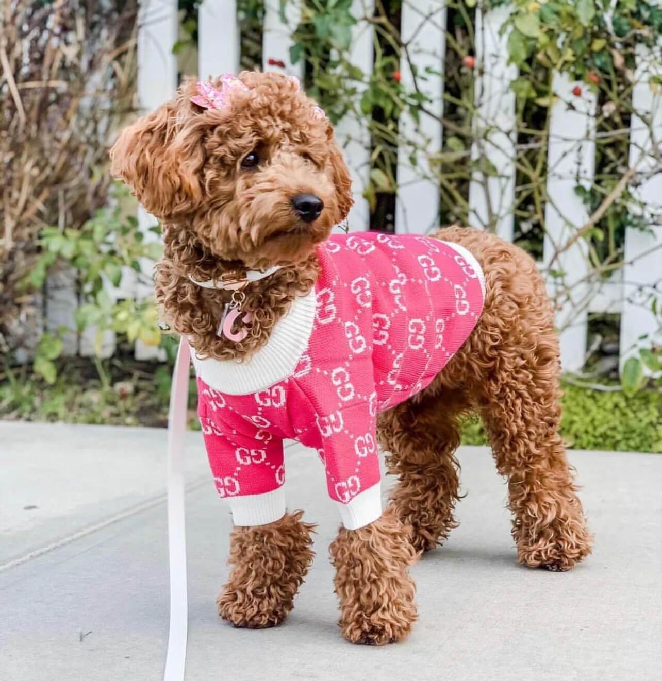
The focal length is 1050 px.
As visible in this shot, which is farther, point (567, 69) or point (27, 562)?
point (567, 69)

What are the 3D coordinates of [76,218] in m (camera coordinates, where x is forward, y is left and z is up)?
(5.02, 1.22, 0.59)

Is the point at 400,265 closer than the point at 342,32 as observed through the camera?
Yes

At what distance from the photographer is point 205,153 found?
7.06 feet

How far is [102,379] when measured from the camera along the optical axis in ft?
16.3

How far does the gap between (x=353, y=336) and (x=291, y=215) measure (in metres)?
0.40

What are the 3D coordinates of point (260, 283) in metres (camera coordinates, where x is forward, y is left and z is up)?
(2.32, 0.16, 0.13)

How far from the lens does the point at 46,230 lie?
15.2 ft

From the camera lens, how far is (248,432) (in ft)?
7.87

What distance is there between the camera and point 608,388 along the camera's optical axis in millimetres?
4566

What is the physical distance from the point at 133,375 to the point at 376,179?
1578 mm

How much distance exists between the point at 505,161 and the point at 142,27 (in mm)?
1801

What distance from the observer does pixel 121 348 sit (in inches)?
209

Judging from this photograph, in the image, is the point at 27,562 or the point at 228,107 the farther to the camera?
the point at 27,562

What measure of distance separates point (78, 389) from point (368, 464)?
304 cm

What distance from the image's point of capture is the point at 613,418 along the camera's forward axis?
4.38m

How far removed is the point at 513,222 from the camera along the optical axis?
483 centimetres

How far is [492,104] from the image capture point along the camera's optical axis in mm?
4766

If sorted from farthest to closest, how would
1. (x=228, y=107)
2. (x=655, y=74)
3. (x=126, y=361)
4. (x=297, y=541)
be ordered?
(x=126, y=361) → (x=655, y=74) → (x=297, y=541) → (x=228, y=107)

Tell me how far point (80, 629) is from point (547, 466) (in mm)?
1312

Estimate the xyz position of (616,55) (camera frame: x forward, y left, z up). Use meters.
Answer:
(4.34, -1.18, 1.18)

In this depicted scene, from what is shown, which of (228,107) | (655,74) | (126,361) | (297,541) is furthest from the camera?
(126,361)

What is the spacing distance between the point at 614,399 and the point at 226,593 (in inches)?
98.4
